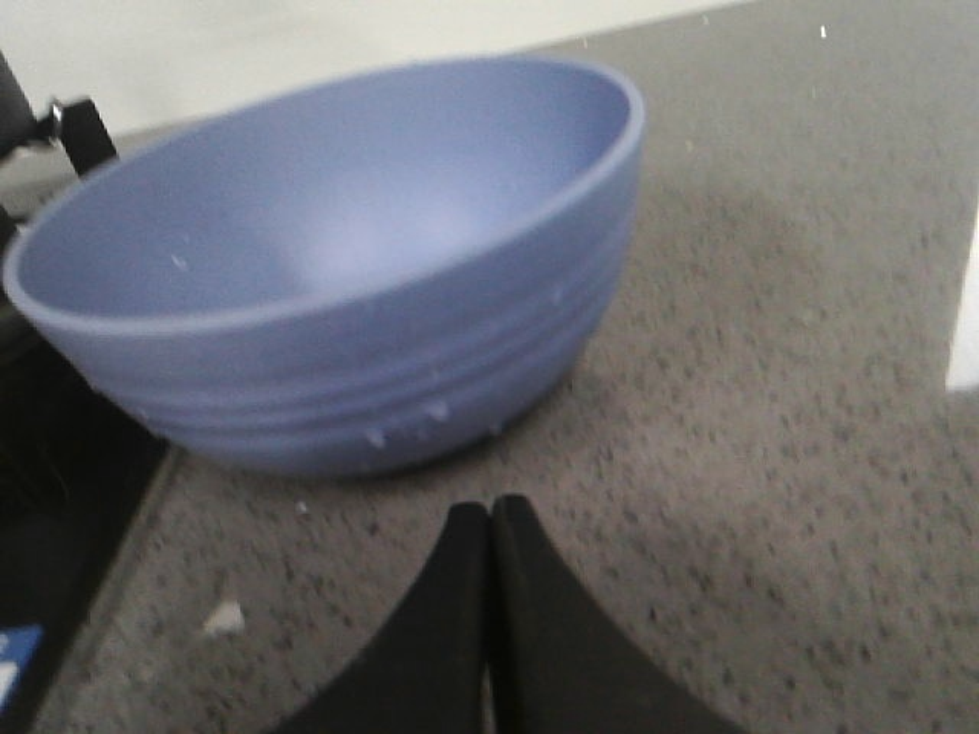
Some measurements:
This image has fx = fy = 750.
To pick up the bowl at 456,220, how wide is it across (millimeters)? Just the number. 115
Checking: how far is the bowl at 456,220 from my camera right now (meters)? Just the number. 0.263
